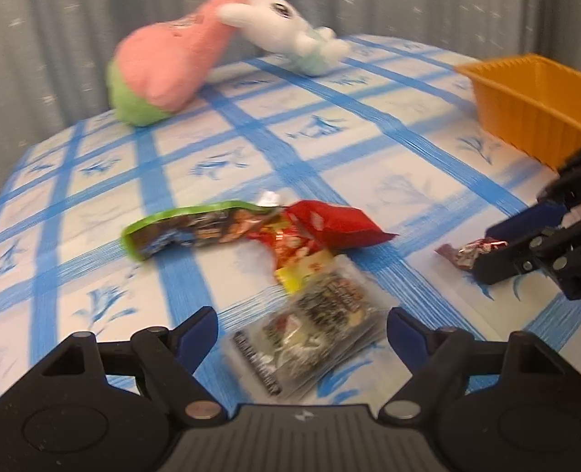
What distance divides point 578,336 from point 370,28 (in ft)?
2.785

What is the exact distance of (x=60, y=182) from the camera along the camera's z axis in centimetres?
34.4

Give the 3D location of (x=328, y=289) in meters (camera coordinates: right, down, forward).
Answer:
(0.018, 0.026, 0.162)

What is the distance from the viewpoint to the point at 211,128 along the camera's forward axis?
0.370m

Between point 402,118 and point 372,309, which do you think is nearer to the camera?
point 372,309

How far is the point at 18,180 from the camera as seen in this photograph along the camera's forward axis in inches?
15.04

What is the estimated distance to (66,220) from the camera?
0.279 m

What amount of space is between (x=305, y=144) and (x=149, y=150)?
17.8 cm

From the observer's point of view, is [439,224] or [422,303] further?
[439,224]

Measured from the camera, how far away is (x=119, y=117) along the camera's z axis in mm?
399

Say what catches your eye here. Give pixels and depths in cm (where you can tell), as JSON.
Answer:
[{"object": "red packet", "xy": [340, 226], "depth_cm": 18.8}, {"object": "yellow wrapper", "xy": [308, 272]}, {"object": "clear packet", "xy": [312, 343]}, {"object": "green packet", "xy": [175, 233], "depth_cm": 21.5}]

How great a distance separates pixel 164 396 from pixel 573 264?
0.458 ft

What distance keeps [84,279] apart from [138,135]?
0.242m

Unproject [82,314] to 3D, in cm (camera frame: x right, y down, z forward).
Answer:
(-14.2, 5.4, 19.8)

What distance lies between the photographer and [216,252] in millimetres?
226

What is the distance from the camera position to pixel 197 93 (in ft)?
1.582

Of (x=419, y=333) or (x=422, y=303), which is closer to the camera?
(x=419, y=333)

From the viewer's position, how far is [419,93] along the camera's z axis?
380 millimetres
